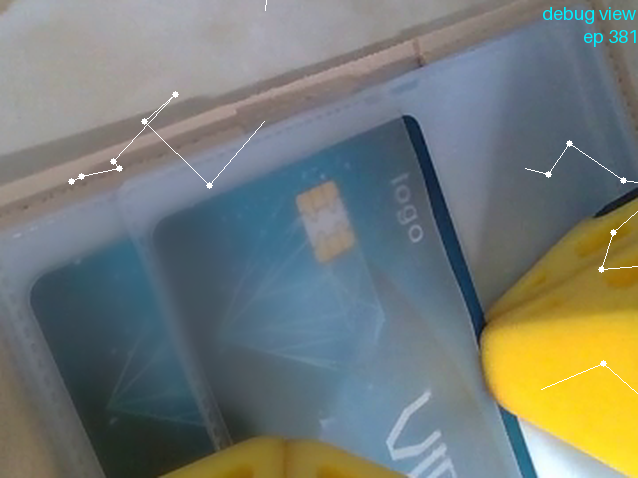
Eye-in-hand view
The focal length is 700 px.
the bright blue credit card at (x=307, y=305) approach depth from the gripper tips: 2.2 cm
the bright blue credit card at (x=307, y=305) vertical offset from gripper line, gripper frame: 1.3 cm up
